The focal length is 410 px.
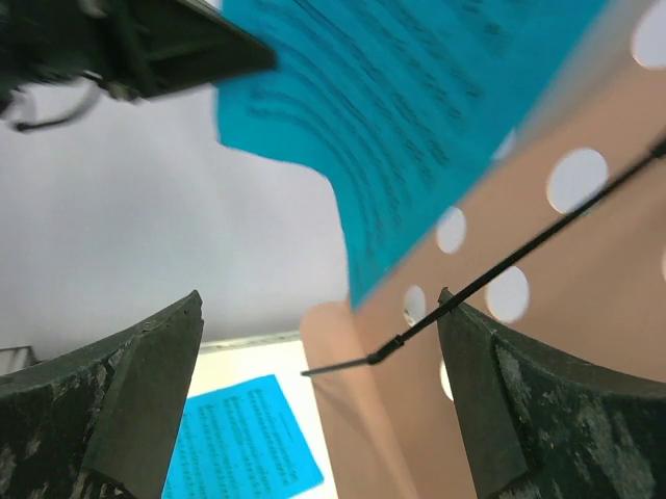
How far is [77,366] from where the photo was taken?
85 mm

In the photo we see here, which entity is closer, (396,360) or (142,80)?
(396,360)

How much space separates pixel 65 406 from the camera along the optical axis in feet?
0.240

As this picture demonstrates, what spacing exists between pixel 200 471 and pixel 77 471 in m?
0.592

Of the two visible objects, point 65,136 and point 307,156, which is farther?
point 65,136

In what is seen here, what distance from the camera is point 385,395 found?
20.5 centimetres

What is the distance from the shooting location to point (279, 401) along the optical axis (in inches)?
27.36

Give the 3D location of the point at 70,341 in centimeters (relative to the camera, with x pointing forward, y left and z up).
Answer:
(71.2, 46.8, -15.8)

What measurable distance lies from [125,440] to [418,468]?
129mm

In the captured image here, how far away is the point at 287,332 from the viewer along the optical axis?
33.57 inches

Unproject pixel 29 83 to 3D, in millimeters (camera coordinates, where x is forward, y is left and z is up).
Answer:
(245, 186, 102)

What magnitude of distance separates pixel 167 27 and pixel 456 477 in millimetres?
281

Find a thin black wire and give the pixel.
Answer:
(500,270)

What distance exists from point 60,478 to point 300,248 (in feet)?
2.253

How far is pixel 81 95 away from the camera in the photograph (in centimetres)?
50.3

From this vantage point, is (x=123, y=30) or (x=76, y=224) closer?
(x=123, y=30)

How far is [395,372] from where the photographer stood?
0.653 ft

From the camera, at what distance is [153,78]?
252 mm
